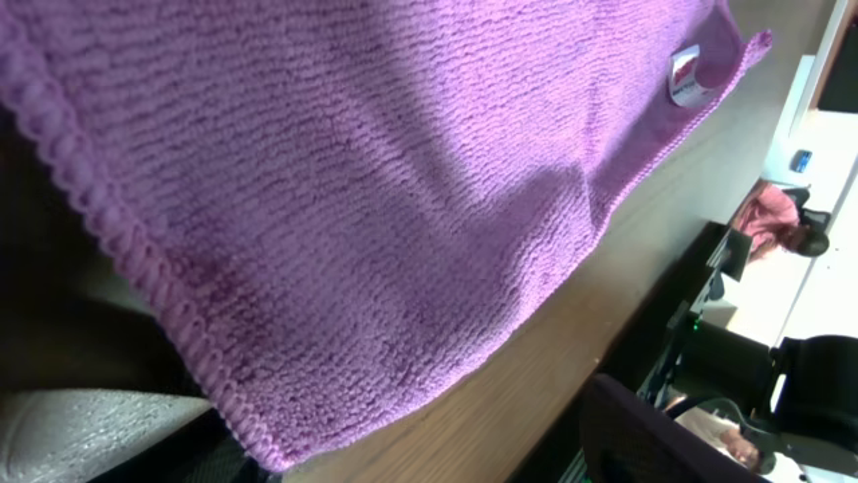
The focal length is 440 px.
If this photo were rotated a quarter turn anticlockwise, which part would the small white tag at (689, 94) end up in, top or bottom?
top
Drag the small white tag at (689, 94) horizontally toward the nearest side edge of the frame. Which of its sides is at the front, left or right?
right
